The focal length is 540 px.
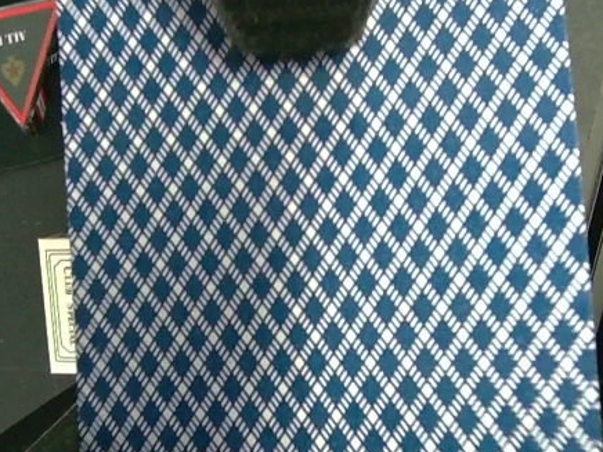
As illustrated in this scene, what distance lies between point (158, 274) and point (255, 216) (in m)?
0.015

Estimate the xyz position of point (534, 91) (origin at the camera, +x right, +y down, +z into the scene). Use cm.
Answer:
(2.7, -1.6, 6.2)

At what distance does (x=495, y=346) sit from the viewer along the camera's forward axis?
6.3cm

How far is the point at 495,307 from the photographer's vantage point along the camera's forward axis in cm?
6.3

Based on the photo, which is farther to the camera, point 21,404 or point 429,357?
point 21,404

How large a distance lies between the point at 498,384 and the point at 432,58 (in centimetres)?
3.9

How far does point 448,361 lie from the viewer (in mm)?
64

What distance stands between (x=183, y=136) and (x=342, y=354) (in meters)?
0.033

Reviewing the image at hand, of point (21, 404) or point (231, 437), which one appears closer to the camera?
point (231, 437)

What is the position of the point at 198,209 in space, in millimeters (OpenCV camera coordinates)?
(-13, -2, 68)

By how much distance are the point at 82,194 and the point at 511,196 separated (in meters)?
0.053

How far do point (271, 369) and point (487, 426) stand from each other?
2.6 cm

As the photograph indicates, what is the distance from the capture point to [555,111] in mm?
62

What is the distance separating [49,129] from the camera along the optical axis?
0.262 m

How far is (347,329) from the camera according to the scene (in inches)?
2.58

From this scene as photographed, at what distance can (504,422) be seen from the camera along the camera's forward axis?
0.063 m

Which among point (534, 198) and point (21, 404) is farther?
point (21, 404)

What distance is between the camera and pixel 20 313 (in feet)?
0.918

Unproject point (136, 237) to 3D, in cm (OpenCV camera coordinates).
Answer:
(-2.1, 0.1, 7.0)

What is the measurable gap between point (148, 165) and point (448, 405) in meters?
0.047

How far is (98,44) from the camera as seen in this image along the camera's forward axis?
2.60 inches
